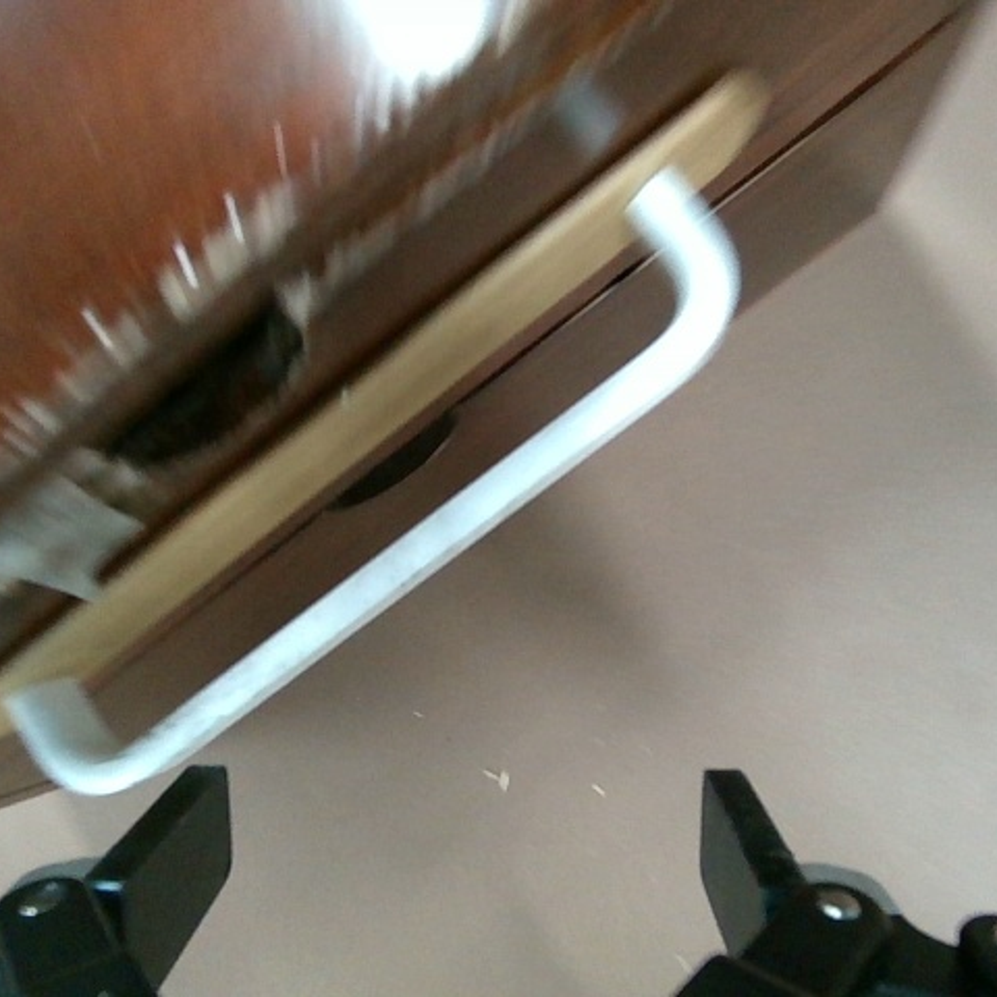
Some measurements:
From the fingertips, the distance to the drawer located at (x=364, y=395) comes to 0.09 m.
To center the handle located at (x=468, y=530) on the tool axis, the gripper moves 0.00 m right and 0.06 m up.
